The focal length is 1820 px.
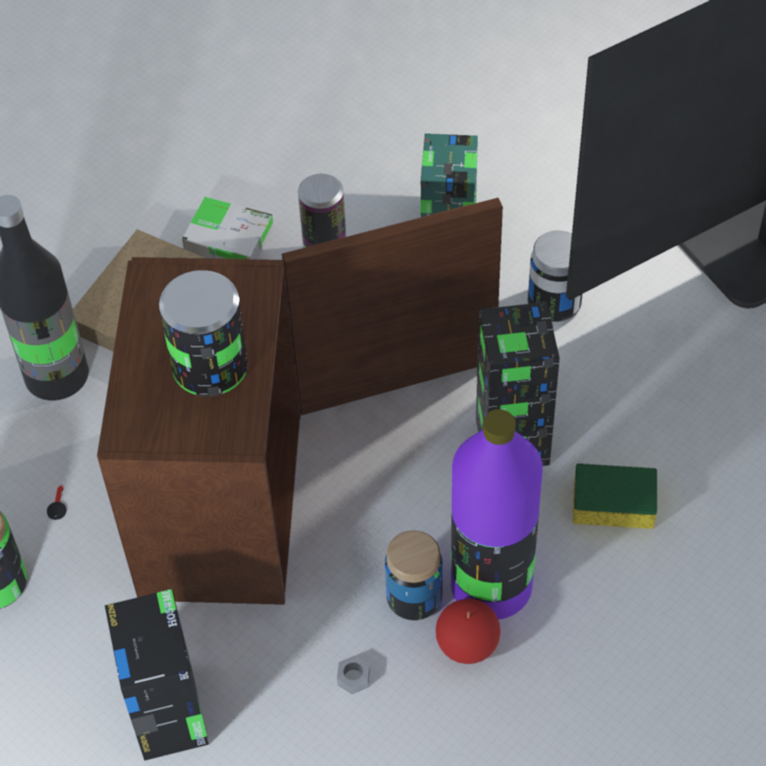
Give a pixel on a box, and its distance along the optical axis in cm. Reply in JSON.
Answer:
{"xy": [518, 370], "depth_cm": 187.6}

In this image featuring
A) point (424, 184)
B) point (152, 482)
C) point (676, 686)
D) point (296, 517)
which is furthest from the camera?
point (424, 184)

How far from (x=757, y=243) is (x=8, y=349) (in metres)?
0.908

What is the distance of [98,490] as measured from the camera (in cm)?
203.2

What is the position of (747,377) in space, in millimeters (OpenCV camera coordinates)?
(421, -7, 2099)

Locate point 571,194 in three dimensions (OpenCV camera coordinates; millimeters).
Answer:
(235, -235, 2265)

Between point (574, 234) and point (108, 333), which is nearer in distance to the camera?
point (574, 234)

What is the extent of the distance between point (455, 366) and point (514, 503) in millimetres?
386

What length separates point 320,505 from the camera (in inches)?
79.29

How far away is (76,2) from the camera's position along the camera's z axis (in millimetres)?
2485

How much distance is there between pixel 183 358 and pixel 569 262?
51.7cm

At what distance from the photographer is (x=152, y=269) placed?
185.2 cm

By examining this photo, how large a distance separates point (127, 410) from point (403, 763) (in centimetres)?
45.5

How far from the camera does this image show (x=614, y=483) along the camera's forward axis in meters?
1.978

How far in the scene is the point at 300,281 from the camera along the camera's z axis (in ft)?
6.182

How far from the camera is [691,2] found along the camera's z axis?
2.455 meters

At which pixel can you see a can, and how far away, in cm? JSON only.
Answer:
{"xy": [321, 209], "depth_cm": 209.4}

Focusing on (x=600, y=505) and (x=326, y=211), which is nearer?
(x=600, y=505)

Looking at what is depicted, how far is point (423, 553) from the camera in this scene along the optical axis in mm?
1863
